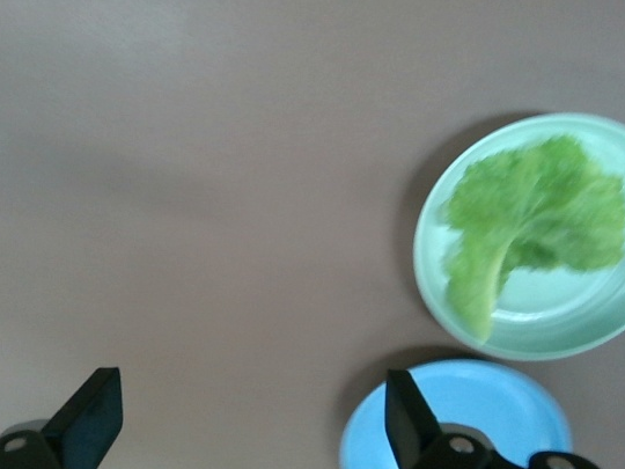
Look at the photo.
Which way should the gripper move sideways to back away from the crinkled green lettuce, left or right, from the camera's view?

left

Is the crinkled green lettuce closer to the left or right edge of the photo?

right

